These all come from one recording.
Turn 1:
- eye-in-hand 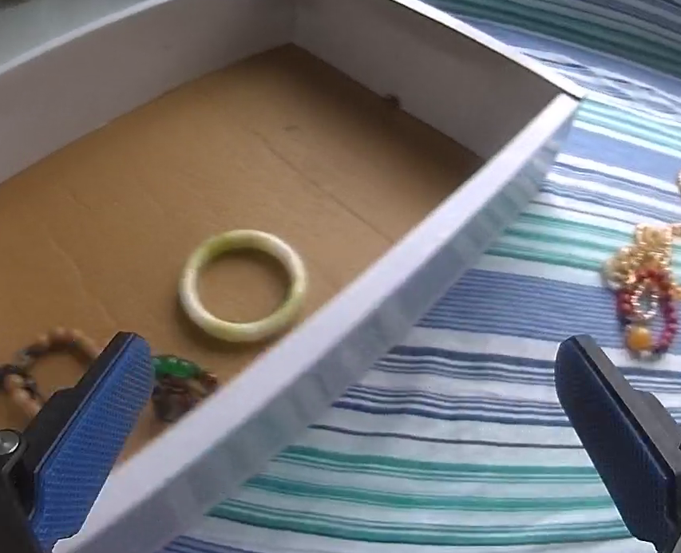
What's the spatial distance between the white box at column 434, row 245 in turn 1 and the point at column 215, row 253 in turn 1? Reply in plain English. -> Approximately 15.7 centimeters.
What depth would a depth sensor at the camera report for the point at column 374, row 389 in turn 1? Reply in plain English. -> I'd say 28.8 centimeters.
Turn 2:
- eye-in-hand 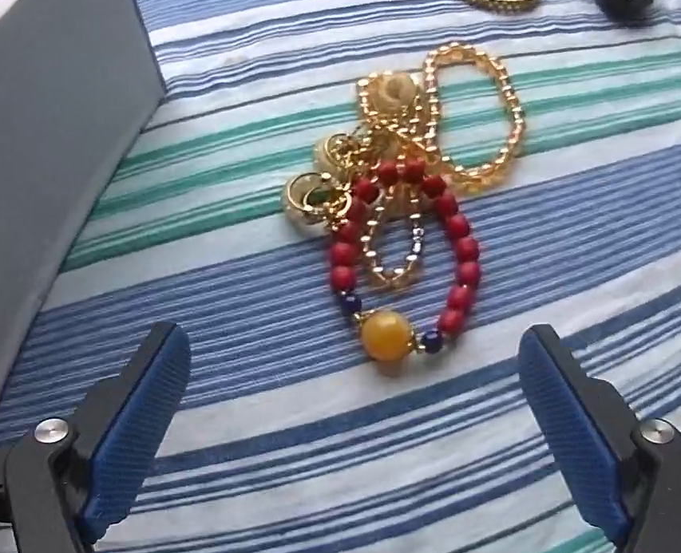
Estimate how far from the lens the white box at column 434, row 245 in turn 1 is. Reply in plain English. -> Its depth is about 22.3 centimeters.
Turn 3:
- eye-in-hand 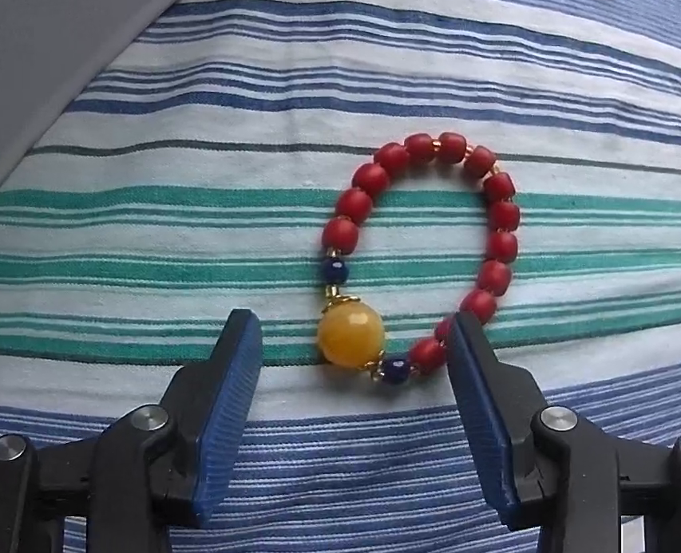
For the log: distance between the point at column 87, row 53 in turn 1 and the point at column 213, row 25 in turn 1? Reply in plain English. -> Best guess: 12.8 centimeters.
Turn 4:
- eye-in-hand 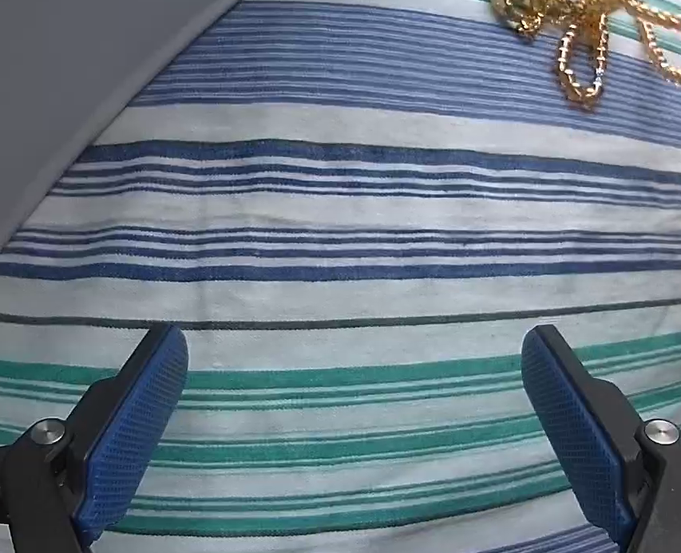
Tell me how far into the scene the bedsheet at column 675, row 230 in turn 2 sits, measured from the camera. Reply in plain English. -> Close to 19.0 centimeters.
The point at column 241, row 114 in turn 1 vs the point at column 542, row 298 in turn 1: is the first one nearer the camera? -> no
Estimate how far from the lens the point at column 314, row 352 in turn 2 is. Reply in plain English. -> 17.4 centimeters or so.
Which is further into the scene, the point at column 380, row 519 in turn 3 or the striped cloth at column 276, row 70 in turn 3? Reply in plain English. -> The striped cloth at column 276, row 70 in turn 3, I'd say.
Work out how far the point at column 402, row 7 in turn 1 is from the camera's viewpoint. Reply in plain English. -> I'd say 36.6 centimeters.
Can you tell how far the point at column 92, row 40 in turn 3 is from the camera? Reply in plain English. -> It's roughly 12.4 centimeters from the lens.
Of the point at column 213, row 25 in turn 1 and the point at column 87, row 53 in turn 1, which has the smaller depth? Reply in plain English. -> It's the point at column 87, row 53 in turn 1.
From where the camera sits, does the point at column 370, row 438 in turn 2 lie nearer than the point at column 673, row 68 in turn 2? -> yes
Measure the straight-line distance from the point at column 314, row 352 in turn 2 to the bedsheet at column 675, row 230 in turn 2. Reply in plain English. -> Around 17.0 centimeters, point to point.
